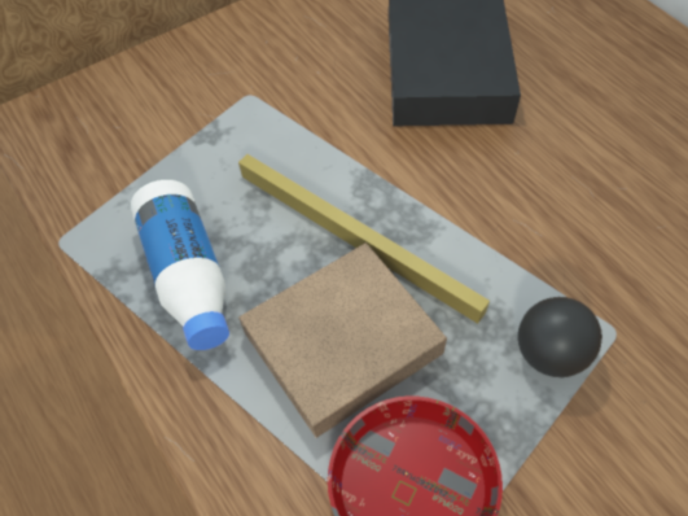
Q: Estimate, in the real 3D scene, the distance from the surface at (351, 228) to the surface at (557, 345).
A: about 0.185 m
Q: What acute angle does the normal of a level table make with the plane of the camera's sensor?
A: about 56 deg
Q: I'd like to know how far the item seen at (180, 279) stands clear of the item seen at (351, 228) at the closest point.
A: about 0.050 m
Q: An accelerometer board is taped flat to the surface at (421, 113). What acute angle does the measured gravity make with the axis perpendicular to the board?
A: about 90 deg
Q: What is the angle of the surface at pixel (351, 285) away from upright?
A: about 90 deg
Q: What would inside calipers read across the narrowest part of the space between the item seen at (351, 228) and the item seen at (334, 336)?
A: about 0.006 m
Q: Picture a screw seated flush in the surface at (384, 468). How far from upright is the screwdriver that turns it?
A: about 0 deg
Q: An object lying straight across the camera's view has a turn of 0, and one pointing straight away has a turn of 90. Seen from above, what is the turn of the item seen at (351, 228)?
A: about 38 deg
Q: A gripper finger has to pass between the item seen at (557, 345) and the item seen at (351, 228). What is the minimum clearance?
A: about 0.028 m
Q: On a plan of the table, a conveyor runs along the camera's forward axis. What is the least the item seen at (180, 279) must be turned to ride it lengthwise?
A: about 19 deg
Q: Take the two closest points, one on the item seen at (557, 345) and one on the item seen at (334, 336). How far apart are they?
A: about 0.050 m
